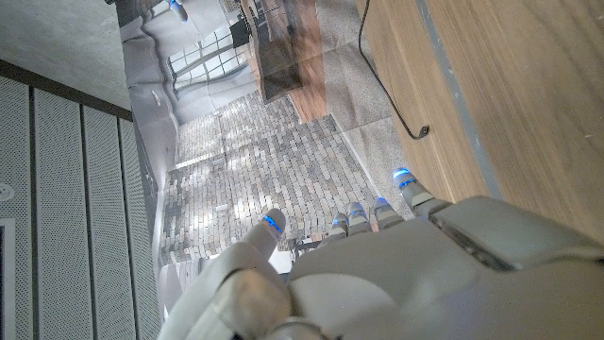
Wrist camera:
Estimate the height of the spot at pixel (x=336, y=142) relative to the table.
Its height is 13.9 centimeters.
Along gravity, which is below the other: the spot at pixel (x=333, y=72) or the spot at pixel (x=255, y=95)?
It's the spot at pixel (x=333, y=72).
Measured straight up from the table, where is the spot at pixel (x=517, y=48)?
It's 0.0 centimeters up.
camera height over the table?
It's 12.3 centimeters up.
